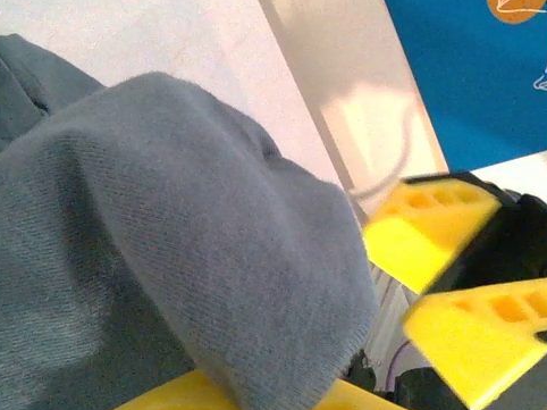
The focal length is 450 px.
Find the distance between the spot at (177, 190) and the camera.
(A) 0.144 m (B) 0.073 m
B
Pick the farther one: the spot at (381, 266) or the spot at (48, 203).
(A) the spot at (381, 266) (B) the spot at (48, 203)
A
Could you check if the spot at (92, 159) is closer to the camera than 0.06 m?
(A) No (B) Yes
A
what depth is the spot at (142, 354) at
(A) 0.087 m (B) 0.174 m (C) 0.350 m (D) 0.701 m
A
